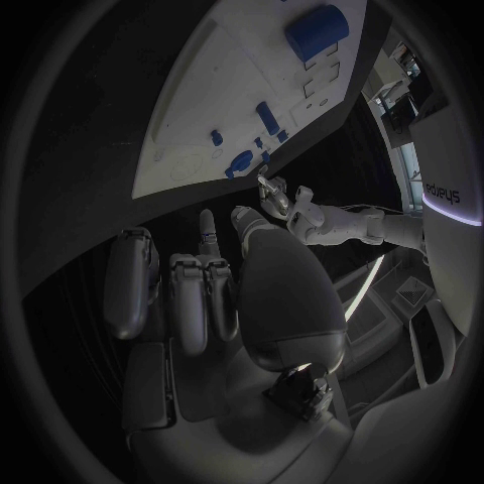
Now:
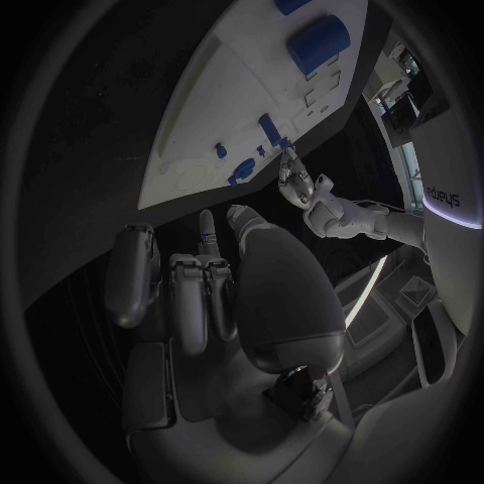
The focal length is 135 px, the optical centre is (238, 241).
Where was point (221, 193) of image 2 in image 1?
[218, 185]
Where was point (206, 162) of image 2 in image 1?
[202, 151]
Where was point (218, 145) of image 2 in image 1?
[214, 132]
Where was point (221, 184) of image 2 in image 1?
[218, 175]
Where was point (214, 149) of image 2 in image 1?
[210, 137]
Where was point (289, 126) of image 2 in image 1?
[288, 118]
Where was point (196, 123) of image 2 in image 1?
[191, 107]
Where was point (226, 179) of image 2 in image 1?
[223, 172]
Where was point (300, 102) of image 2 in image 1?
[299, 92]
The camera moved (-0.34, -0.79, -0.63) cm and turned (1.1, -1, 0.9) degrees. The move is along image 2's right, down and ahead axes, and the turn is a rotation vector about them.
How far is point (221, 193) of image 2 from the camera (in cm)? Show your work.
Match in image 1: (218, 185)
Lens distortion: too large to triangulate
Estimated depth ≈ 42.4 cm
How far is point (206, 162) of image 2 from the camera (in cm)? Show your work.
Match in image 1: (202, 151)
Lens distortion: too large to triangulate
Estimated depth ≈ 21.1 cm
